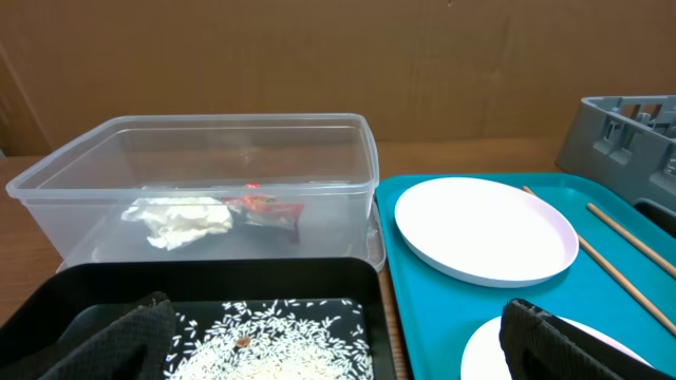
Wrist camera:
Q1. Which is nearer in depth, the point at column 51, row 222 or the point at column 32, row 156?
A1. point at column 51, row 222

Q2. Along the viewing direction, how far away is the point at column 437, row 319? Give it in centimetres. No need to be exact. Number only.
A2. 29

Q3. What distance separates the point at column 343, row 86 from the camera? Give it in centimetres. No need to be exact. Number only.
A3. 57

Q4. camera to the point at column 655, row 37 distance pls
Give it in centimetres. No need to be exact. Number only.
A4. 57

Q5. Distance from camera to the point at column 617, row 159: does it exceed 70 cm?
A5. No.

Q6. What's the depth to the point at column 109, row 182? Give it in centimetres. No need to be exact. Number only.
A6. 40

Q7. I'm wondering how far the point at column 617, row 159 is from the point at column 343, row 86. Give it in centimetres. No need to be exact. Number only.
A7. 40

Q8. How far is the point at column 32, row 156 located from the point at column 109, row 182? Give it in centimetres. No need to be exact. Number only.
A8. 36

